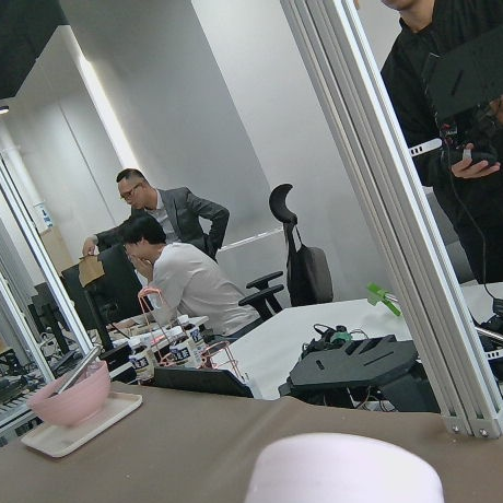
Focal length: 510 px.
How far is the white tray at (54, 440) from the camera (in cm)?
114.5
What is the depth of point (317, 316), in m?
1.630
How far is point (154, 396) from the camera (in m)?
1.176
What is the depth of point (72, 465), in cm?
96.8
